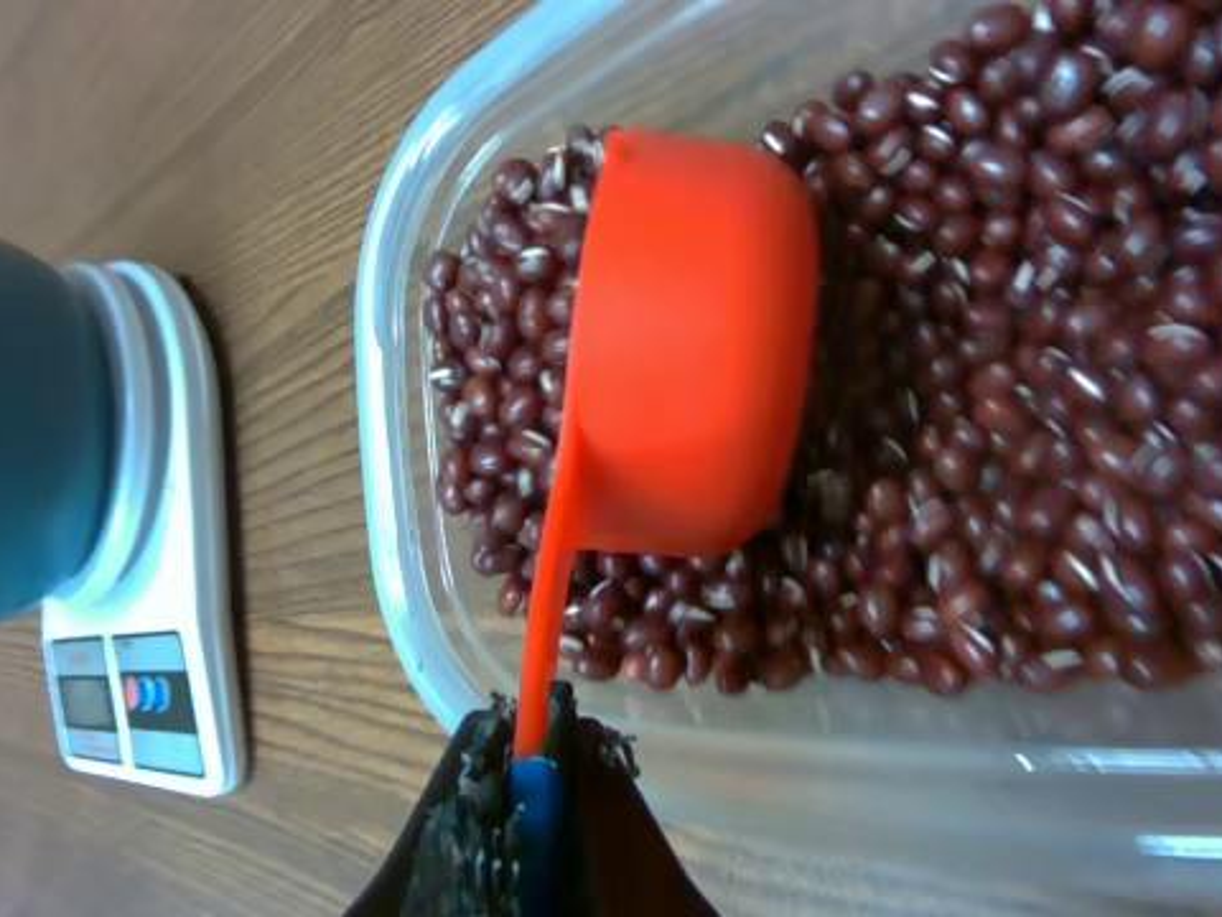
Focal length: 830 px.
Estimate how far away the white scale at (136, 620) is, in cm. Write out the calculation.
True size ~ 21.2 cm
Opposite edges: (112, 263), (149, 784)
Size in the image = sqrt((149 - 112)**2 + (784 - 263)**2) = 522 px
Distance = focal length * true size / size in the image = 830 * 21.2 / 522 = 33.7 cm
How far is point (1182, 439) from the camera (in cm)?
10.4
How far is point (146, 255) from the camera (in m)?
0.39
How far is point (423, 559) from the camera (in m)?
0.14
